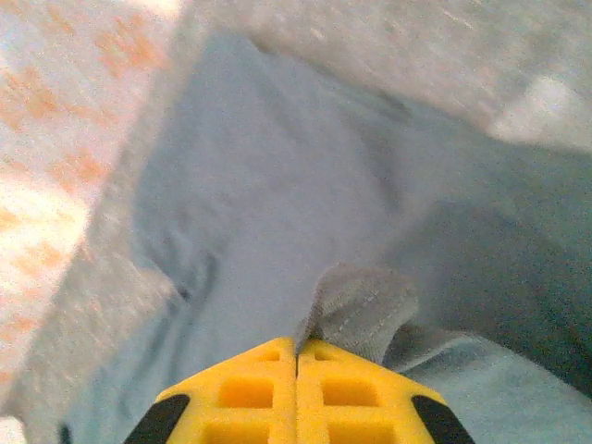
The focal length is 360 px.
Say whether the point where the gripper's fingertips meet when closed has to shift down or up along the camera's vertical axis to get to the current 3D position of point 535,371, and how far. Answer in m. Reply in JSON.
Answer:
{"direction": "down", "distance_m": 0.041}

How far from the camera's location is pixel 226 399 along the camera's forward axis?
0.232 ft

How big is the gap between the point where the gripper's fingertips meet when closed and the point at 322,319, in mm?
11

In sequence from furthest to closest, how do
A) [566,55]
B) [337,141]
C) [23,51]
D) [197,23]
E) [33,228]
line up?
[33,228]
[197,23]
[23,51]
[337,141]
[566,55]

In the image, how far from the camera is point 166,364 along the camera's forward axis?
1.205 ft

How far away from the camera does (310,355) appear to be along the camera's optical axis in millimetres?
80

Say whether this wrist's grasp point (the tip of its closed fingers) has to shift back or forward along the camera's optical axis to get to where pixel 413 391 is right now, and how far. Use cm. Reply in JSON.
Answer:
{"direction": "back", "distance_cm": 2.8}

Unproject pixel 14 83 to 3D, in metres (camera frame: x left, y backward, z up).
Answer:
(0.228, -0.286, 0.108)

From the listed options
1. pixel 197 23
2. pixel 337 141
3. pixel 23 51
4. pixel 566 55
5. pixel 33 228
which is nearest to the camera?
pixel 566 55

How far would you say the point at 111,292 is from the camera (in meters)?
0.418

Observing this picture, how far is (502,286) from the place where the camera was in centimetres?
19.9

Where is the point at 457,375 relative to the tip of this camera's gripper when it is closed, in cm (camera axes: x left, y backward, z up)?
(-8.0, -9.0, -4.4)

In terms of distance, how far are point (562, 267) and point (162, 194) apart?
1.068ft

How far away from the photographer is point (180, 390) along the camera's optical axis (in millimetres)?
66

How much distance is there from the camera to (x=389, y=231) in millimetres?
233

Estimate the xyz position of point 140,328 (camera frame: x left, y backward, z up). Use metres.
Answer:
(0.173, -0.390, -0.119)

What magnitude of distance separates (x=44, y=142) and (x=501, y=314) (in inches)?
15.61

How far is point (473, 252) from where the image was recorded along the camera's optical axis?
0.676ft

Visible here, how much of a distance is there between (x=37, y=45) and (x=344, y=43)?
236 mm

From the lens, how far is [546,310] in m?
0.188

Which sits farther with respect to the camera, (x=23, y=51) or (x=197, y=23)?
(x=197, y=23)

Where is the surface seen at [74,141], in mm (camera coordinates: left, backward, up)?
(222, -353, 77)

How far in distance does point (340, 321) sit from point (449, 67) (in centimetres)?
17.5

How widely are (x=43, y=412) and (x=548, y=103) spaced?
0.715m

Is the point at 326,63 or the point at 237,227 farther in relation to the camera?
the point at 237,227

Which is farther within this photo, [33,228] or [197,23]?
[33,228]

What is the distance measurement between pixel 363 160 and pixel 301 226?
67 millimetres
